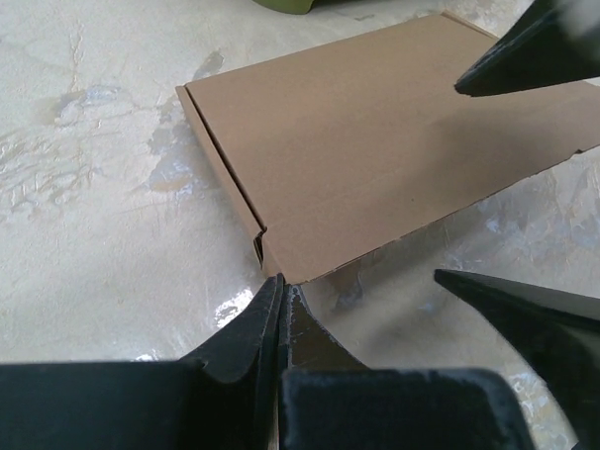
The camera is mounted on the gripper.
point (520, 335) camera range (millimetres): 106
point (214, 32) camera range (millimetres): 287
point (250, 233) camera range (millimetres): 160
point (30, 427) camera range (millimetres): 30
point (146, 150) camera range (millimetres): 248
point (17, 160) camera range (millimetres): 236
